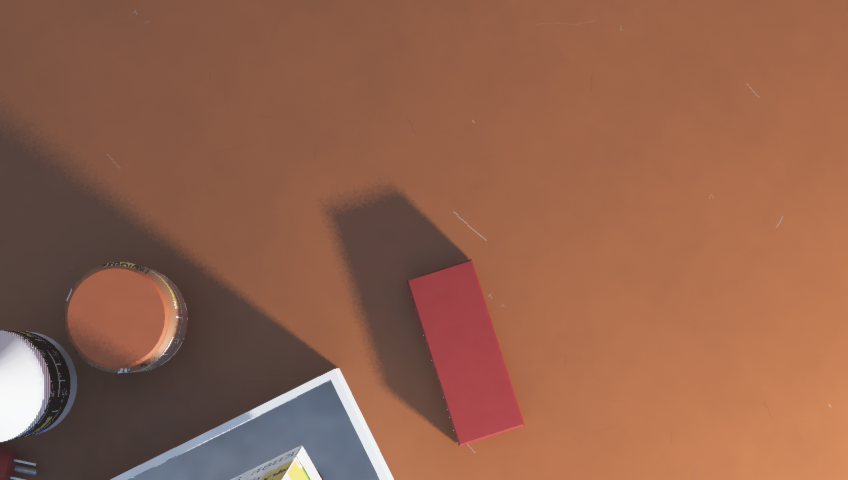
In camera coordinates, the jar seen at [125, 318] has a depth of 195 centimeters.
In camera coordinates, the block seen at [465, 352] has a depth of 206 centimeters.
In camera coordinates, the point at [160, 359] has a depth of 201 centimeters.
In camera coordinates, the point at [774, 9] has a depth of 210 centimeters.
In camera coordinates, the point at [316, 435] has a depth of 208 centimeters.
In camera coordinates, the point at [513, 466] has a depth of 208 centimeters.
The camera sees the point at [622, 434] at a depth of 209 centimeters.
